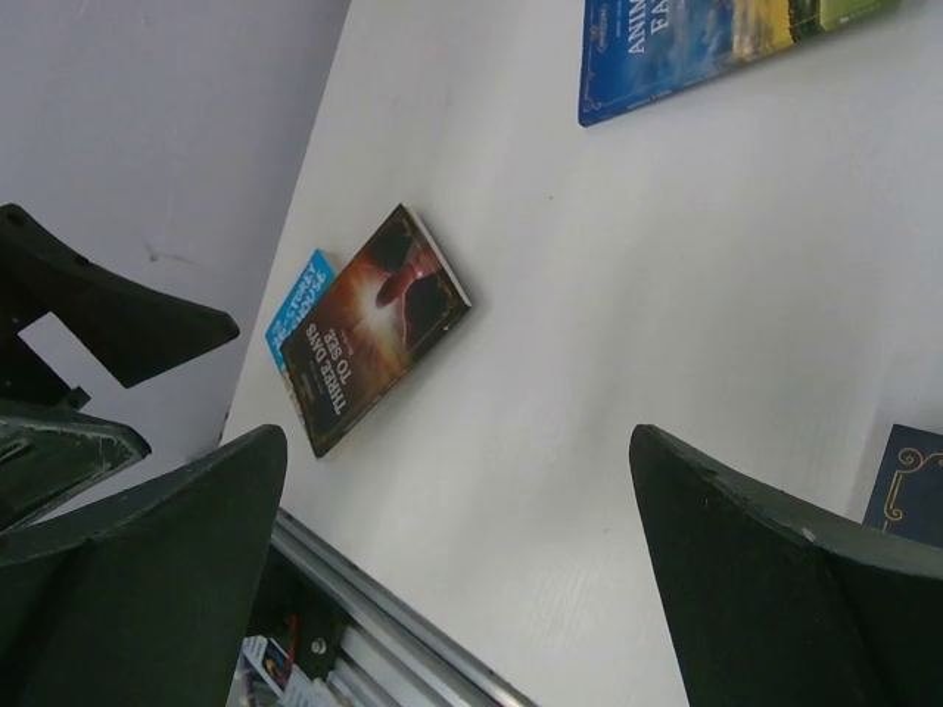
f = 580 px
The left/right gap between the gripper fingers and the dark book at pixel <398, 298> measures 6 cm to the left.
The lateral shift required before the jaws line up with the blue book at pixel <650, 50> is 13 cm to the right.
